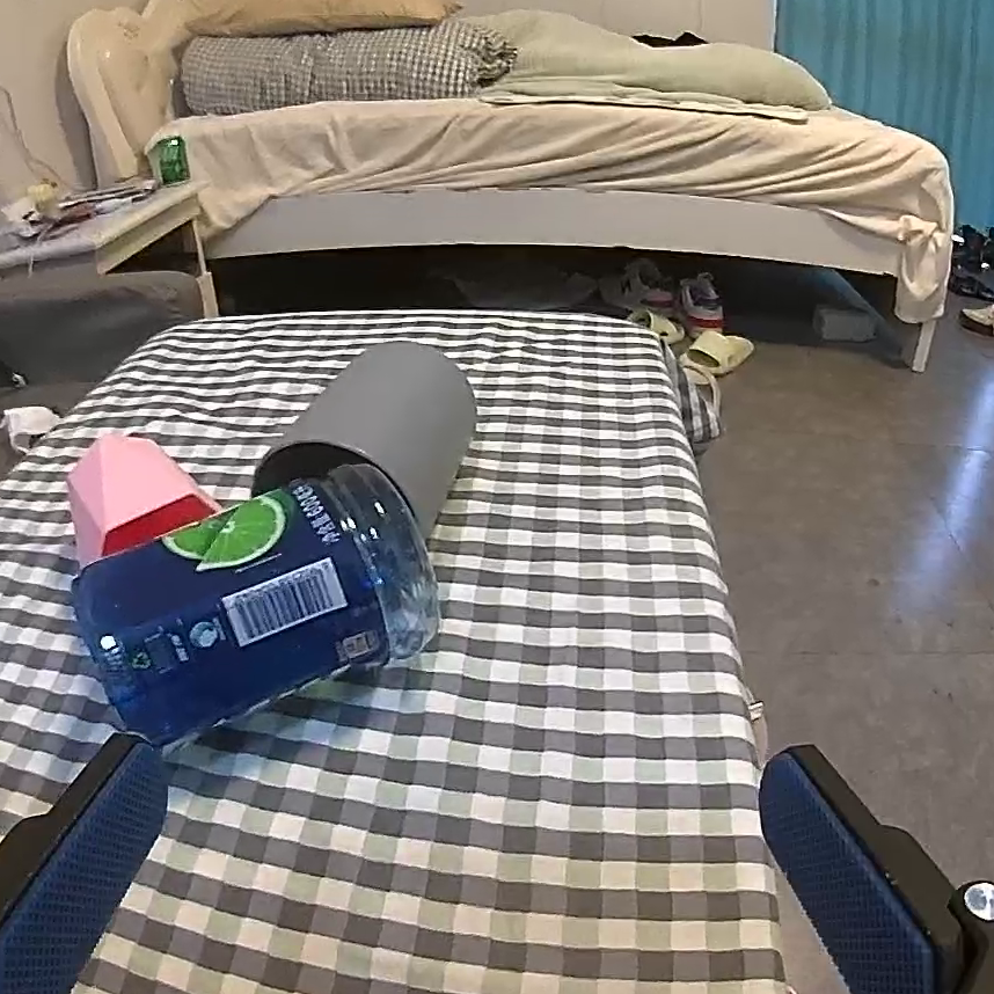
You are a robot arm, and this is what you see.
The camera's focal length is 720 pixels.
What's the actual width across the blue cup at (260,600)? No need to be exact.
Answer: 6 cm
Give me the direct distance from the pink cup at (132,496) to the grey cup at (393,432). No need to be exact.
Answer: 10 cm
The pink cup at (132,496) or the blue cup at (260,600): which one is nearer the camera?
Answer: the blue cup
